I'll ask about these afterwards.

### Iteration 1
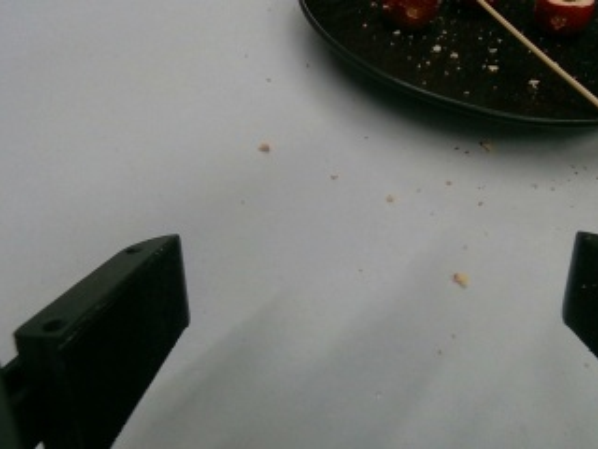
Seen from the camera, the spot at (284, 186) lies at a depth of 16.0 cm.
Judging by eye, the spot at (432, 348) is 12.2 cm from the camera.

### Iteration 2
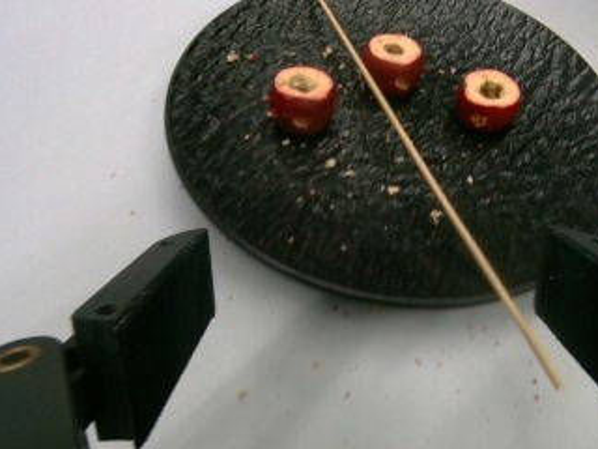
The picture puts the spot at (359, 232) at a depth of 15.6 cm.

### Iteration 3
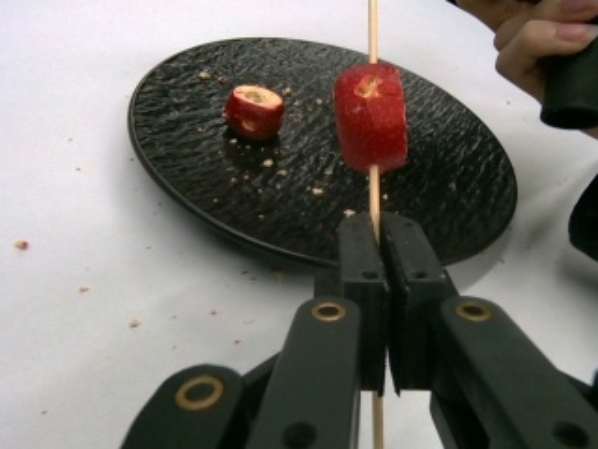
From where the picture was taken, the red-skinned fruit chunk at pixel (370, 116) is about 9.9 cm away.
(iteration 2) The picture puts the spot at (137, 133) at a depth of 20.2 cm.

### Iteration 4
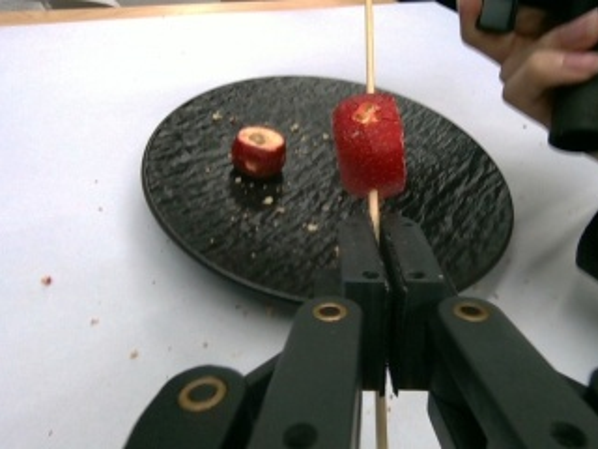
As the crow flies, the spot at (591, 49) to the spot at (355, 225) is 13.4 cm.

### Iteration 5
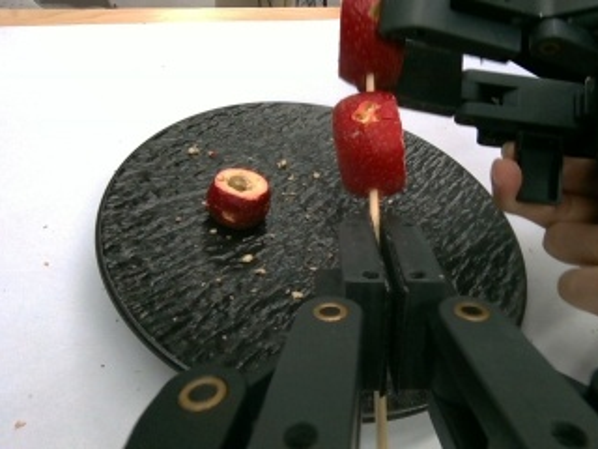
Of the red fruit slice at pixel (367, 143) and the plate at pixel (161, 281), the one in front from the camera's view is the red fruit slice.
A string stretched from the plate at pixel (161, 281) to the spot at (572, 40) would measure 16.1 cm.

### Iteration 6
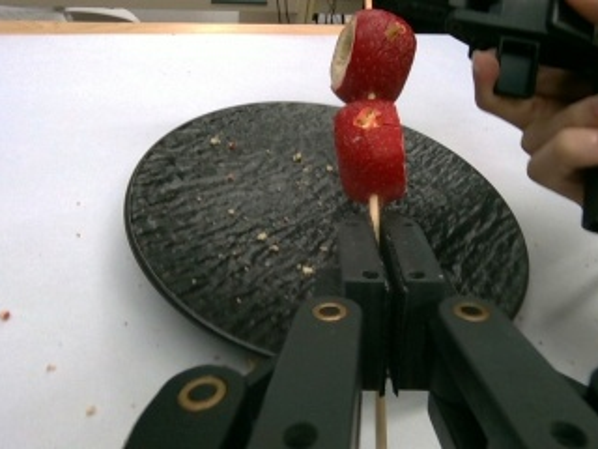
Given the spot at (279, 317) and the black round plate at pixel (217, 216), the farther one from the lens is the black round plate at pixel (217, 216).
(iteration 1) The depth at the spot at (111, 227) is 14.8 cm.
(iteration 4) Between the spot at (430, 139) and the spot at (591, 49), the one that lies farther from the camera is the spot at (430, 139).
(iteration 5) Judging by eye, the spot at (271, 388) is 5.5 cm from the camera.
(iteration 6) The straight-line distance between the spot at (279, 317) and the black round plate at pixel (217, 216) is 6.9 cm.
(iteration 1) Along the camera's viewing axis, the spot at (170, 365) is 12.0 cm out.
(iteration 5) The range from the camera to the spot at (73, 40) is 34.1 cm.
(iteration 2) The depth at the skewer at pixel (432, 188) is 16.9 cm.
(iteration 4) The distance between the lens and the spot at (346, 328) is 6.7 cm.
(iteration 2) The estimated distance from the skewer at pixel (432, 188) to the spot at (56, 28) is 23.2 cm.
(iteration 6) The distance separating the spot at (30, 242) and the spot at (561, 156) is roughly 23.1 cm.
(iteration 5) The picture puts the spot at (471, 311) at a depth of 6.9 cm.
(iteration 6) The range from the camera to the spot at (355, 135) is 10.3 cm.
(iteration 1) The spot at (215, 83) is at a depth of 19.8 cm.
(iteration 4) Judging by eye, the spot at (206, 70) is 34.6 cm from the camera.
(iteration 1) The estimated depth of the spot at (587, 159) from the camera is 17.0 cm.
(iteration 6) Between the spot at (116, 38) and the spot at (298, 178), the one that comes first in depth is the spot at (298, 178).
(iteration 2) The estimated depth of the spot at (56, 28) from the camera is 24.5 cm.
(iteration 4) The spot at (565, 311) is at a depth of 19.9 cm.
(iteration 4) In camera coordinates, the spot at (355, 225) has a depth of 10.2 cm.
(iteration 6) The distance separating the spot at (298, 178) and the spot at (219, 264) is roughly 8.6 cm.
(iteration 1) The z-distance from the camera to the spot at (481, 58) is 19.9 cm.
